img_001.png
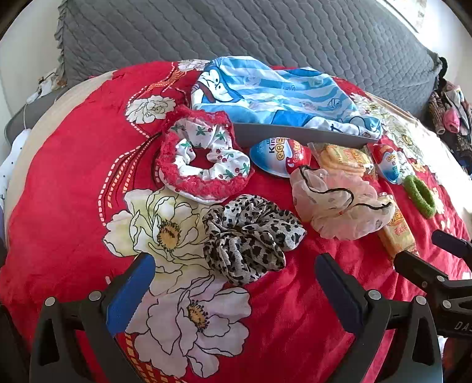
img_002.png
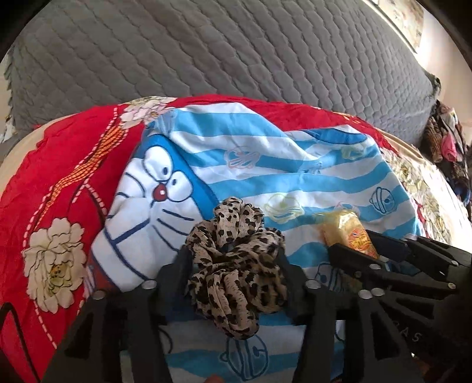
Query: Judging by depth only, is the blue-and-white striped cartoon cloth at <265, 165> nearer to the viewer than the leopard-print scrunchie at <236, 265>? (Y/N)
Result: N
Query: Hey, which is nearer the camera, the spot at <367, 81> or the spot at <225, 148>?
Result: the spot at <225, 148>
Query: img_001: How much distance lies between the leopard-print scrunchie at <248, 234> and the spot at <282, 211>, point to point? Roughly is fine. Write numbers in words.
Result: four centimetres
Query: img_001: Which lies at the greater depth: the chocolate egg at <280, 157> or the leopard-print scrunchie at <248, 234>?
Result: the chocolate egg
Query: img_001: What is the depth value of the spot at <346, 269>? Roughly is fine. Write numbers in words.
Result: fifteen centimetres
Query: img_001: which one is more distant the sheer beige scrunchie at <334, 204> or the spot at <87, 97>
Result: the spot at <87, 97>
